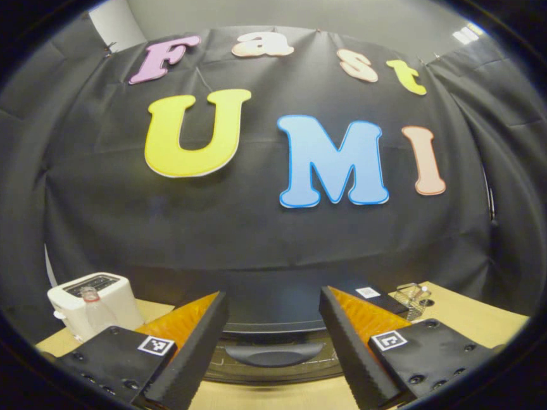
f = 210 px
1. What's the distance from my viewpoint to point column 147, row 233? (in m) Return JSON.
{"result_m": 0.513}
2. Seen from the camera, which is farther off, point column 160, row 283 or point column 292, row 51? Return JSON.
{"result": "point column 292, row 51"}
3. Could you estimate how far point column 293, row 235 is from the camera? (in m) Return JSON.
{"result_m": 0.555}
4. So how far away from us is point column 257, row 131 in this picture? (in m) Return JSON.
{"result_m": 0.571}
